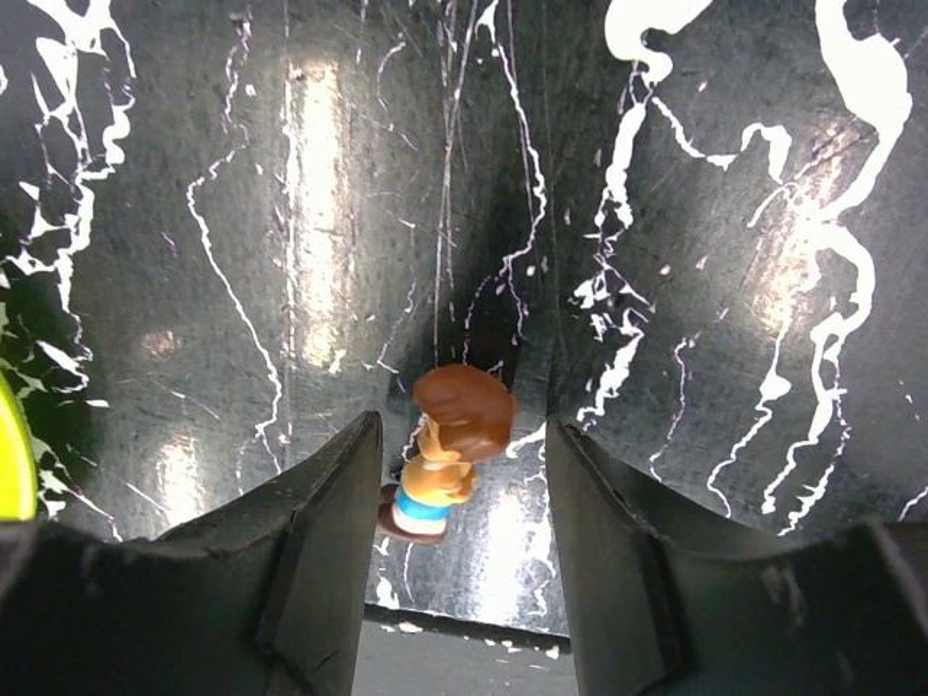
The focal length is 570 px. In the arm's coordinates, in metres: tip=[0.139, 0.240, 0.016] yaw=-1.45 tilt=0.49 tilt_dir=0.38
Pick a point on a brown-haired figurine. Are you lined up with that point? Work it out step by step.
Brown-haired figurine: pixel (469, 406)
Spot straight below the gripper: (462, 428)
Gap right in the picture ≈ 0.003 m
Gap up in the picture ≈ 0.012 m
Picture right, in the arm's axes = (cos(yaw), sin(yaw)) = (cos(-1.45), sin(-1.45)) = (0.121, -0.993)
Picture up, in the arm's axes = (-sin(yaw), cos(yaw)) = (0.993, 0.121)
Move = gap right × picture right + gap up × picture up = 0.003 × (0.121, -0.993) + 0.012 × (0.993, 0.121) = (0.012, -0.002) m
Goal = tip + move = (0.139, 0.240) + (0.012, -0.002) = (0.151, 0.238) m
Length of the move = √(0.012² + (-0.002)²) = 0.012 m
Lined up (within 0.02 m)? 0.012 < 0.02, so yes
